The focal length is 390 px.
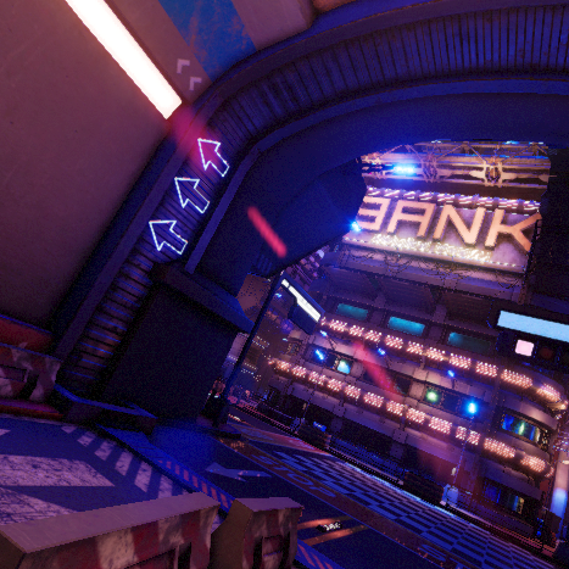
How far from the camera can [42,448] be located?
6.37 m

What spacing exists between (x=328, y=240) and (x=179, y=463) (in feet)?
44.8

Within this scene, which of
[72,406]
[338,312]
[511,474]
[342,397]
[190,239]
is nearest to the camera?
[72,406]

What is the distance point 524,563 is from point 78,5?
74.0 feet

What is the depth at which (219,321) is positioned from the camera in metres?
13.3

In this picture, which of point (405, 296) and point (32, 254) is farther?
point (405, 296)

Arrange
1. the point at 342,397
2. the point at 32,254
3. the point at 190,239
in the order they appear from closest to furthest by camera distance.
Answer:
the point at 32,254
the point at 190,239
the point at 342,397

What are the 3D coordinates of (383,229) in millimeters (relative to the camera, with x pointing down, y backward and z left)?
(-4856, -34316, -8938)

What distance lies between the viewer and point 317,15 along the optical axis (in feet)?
34.6

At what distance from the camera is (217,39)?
423 inches

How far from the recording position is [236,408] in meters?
29.5

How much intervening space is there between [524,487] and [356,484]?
14611 mm

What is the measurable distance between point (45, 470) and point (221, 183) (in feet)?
30.0

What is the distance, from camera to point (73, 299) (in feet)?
32.3

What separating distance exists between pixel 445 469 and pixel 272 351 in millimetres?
44316

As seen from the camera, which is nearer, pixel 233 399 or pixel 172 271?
pixel 172 271

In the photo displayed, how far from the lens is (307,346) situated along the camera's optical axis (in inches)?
1342

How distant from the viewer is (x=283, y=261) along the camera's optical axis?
2006 cm

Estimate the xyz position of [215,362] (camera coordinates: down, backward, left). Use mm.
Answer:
(2677, -13464, 2304)

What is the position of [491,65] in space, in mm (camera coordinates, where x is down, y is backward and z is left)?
(-5545, -9603, -5277)

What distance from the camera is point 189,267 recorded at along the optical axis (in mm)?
11957

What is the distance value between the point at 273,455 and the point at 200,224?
361 inches

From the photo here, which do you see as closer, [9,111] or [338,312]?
[9,111]
